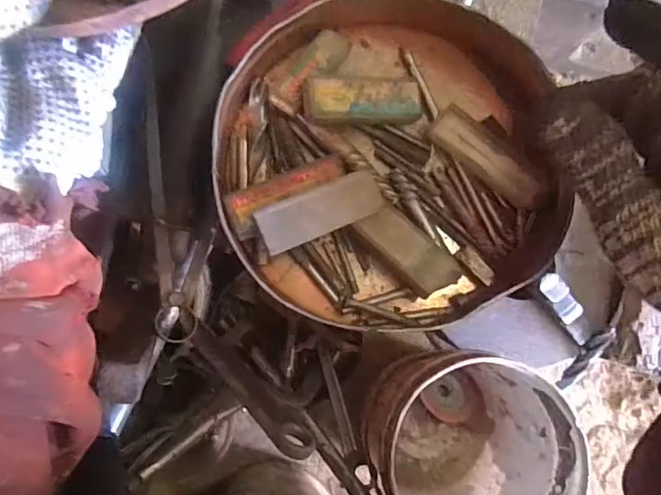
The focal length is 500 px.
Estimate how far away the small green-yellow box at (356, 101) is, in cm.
31.2
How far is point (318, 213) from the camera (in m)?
0.281
